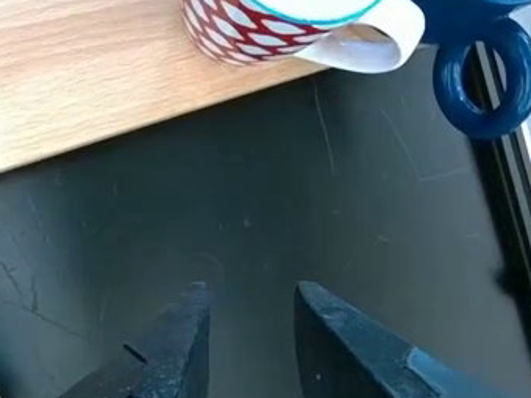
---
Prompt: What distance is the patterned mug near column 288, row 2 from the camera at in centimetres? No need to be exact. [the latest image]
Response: 20 cm

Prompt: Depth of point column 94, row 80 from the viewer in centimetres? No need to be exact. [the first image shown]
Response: 27 cm

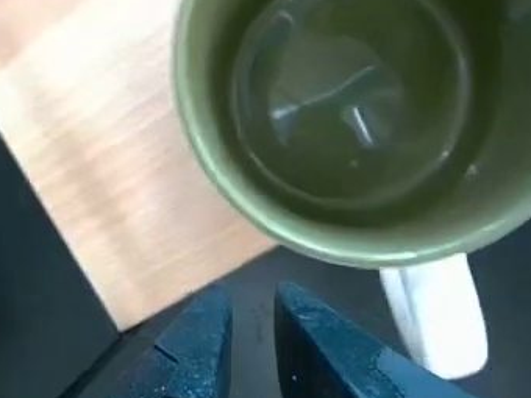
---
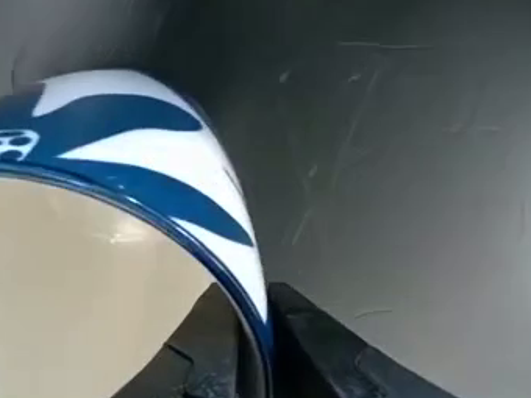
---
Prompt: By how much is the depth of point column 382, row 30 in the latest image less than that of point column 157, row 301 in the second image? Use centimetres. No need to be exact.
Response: 4 cm

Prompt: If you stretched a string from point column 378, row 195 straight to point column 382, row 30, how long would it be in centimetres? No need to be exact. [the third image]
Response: 6 cm

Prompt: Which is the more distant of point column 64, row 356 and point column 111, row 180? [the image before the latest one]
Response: point column 64, row 356

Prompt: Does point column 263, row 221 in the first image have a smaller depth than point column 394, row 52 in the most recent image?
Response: no

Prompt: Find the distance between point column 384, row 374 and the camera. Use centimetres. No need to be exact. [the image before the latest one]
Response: 7 cm

